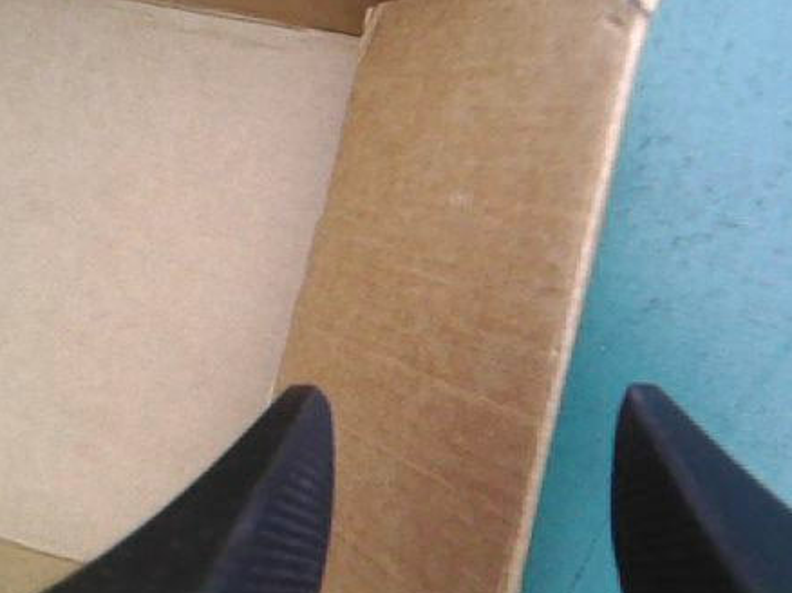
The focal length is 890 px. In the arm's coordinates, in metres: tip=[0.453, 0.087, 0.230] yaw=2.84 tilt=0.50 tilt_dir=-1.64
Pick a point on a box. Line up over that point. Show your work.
Box: pixel (252, 103)
Where the gripper would land: (491, 418)
Offset right in the picture ≈ -0.085 m
Offset up in the picture ≈ 0.086 m
Picture right, in the arm's axes = (cos(yaw), sin(yaw)) = (cos(2.84), sin(2.84)) = (-0.955, 0.297)
Picture up, in the arm's axes = (-sin(yaw), cos(yaw)) = (-0.297, -0.955)
Move = offset right × picture right + offset up × picture up = -0.085 × (-0.955, 0.297) + 0.086 × (-0.297, -0.955) = (0.056, -0.107) m
Target = tip + move = (0.453, 0.087) + (0.056, -0.107) = (0.509, -0.020) m
Length of the move = √(0.056² + (-0.107)²) = 0.121 m
Lined up before moving (within 0.02 m)? 0.121 ≥ 0.02, so no
